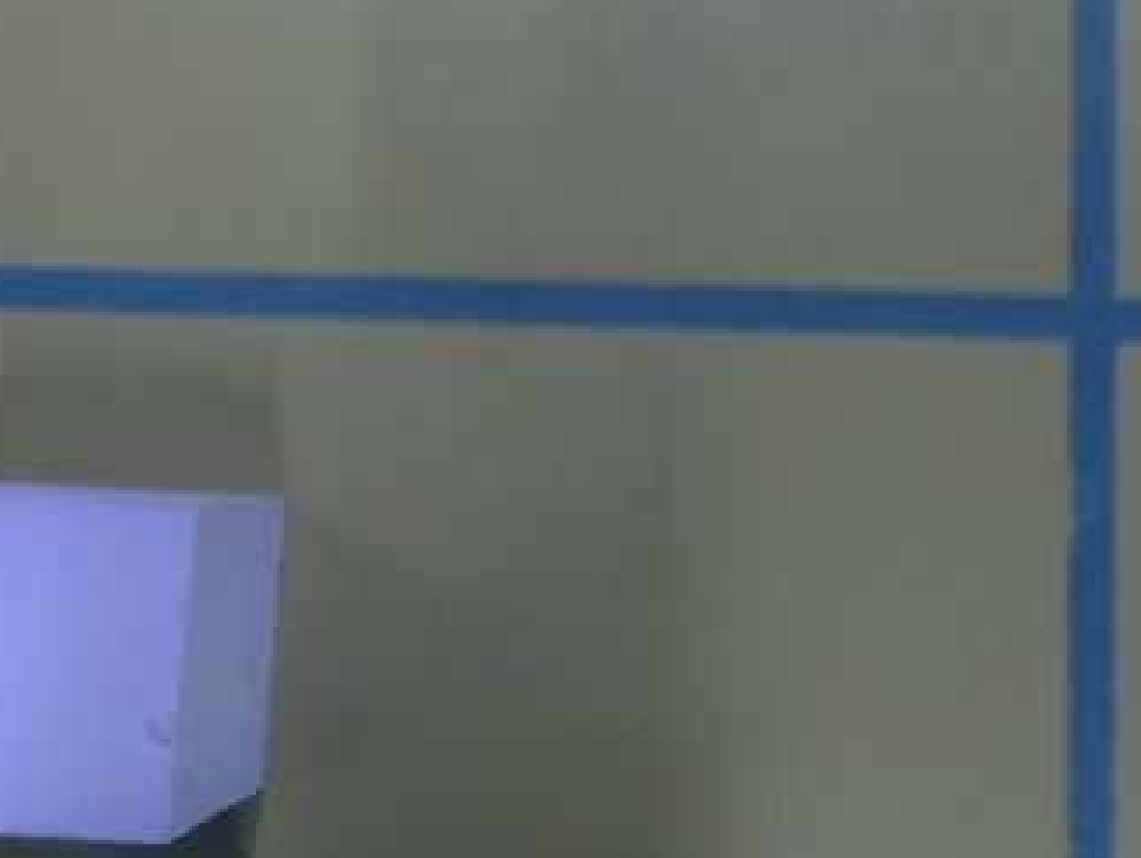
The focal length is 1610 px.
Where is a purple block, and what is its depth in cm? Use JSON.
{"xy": [68, 642], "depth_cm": 29.4}
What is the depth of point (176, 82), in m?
0.373
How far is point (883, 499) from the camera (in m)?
0.350
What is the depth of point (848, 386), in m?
0.355
